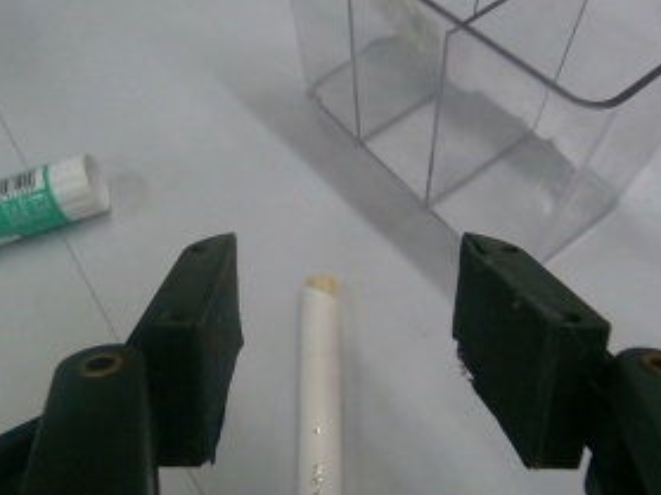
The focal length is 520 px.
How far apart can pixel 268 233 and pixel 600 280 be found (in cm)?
11.9

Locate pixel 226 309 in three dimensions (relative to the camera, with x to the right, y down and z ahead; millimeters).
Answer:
(-18, 11, 88)

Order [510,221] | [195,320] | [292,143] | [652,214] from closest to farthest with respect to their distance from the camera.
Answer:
[195,320] < [510,221] < [652,214] < [292,143]

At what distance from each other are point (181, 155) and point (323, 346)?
11.4 cm

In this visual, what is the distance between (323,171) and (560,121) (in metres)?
0.111

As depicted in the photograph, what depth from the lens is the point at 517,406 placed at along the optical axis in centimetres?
8.2

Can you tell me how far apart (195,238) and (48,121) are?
109mm

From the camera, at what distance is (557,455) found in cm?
7.7

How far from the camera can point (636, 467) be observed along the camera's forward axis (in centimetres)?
6.3

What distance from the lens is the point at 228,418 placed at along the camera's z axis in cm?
16.7

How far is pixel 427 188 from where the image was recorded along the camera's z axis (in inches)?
7.41

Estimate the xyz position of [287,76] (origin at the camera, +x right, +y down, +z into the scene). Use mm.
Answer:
(-21, -81, 242)

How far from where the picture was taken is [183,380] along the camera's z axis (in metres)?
0.072

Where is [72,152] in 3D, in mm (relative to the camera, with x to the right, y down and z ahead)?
(-120, -44, 232)

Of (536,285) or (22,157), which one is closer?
(536,285)

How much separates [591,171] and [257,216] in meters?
0.120

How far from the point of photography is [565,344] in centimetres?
7.2

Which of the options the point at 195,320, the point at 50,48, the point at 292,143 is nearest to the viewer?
the point at 195,320

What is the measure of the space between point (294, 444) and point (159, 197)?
0.115 m

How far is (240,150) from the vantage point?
0.222 meters

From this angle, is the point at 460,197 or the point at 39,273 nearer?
the point at 460,197

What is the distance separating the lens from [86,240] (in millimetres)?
206

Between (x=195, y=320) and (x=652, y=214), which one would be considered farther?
(x=652, y=214)
